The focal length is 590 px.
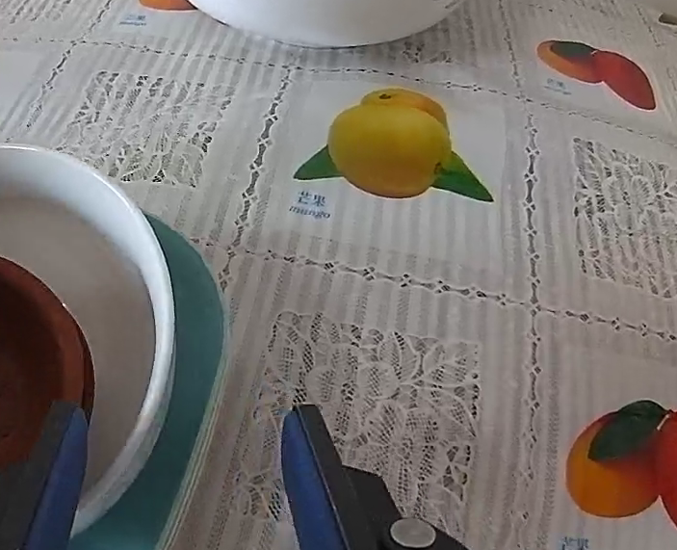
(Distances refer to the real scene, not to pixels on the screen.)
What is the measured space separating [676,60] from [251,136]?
1.049 ft

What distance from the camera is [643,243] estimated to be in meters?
0.26

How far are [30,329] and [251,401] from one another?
0.08 metres

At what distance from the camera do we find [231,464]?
0.19 m

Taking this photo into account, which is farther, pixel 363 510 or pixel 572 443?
pixel 572 443

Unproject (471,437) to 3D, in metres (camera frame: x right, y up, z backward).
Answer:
(0.049, -0.056, -0.202)

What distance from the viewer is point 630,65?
0.34 meters

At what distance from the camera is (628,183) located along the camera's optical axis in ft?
0.91

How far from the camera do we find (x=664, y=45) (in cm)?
36.8

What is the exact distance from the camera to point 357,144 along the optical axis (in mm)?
264

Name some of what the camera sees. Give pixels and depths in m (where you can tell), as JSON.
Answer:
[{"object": "round white ceramic dish", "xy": [0, 212], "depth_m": 0.157}, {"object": "lace-and-fruit-print tablecloth", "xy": [414, 366]}, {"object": "teal oval plate", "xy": [195, 327], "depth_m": 0.164}]

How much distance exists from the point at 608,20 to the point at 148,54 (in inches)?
12.55

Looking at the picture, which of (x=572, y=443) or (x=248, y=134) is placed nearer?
(x=572, y=443)

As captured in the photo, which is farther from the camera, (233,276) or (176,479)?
(233,276)

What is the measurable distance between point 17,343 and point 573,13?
0.40m

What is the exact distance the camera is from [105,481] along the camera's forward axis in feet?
0.40

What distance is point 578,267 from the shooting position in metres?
0.25

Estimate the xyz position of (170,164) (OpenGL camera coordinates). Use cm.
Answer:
(-7.3, 4.9, -25.2)
